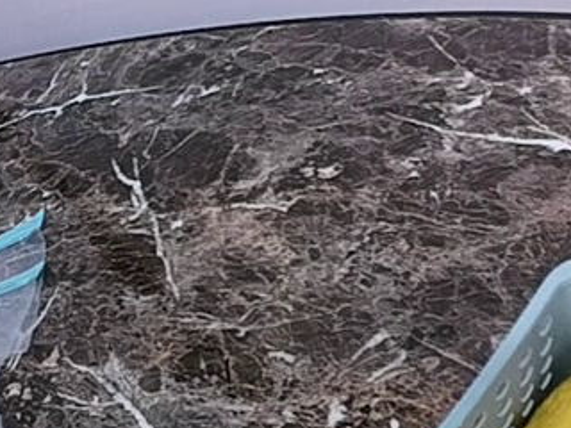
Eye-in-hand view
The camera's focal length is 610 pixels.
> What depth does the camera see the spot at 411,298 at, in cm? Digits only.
31.8
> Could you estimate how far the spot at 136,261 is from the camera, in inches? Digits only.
16.0
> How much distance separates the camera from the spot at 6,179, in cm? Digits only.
54.1
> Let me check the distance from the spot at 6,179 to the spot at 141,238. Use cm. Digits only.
21.1
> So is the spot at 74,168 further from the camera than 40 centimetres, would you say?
yes
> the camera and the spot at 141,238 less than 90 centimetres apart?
yes
